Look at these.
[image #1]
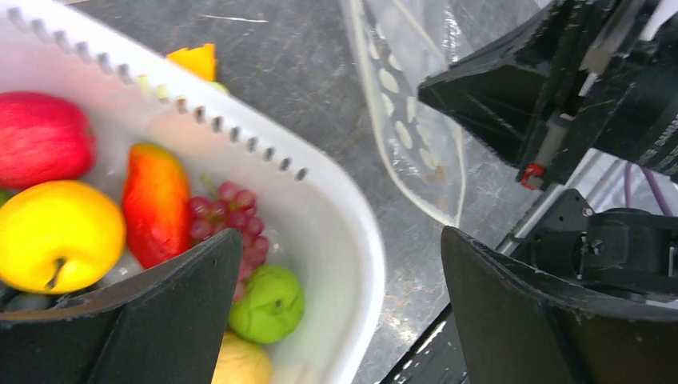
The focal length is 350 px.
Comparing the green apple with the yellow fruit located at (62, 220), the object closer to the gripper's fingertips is the green apple.
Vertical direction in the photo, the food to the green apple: down.
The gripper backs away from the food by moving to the right.
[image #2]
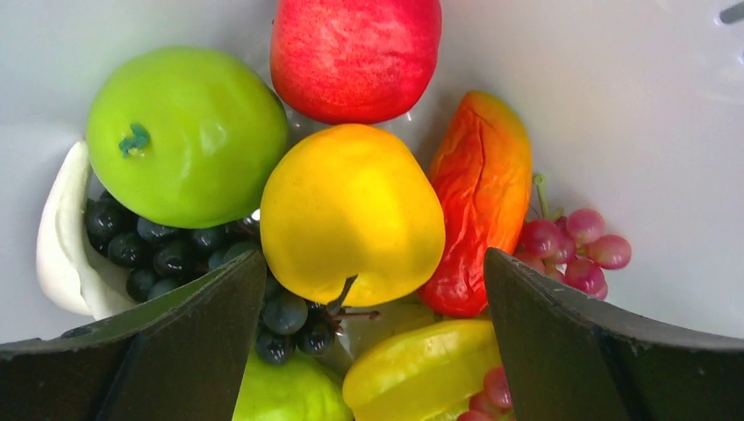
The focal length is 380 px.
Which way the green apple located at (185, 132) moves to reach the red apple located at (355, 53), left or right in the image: right.
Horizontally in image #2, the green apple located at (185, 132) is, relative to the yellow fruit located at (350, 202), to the left.
